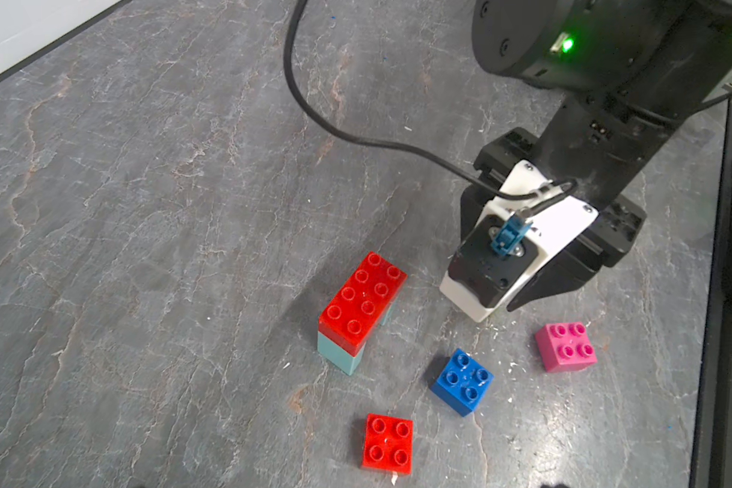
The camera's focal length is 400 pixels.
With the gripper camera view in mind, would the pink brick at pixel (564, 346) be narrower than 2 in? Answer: yes
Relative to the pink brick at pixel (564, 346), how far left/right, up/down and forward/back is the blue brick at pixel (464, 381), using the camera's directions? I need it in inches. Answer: left 3.2 in / down 0.8 in / back 0.6 in
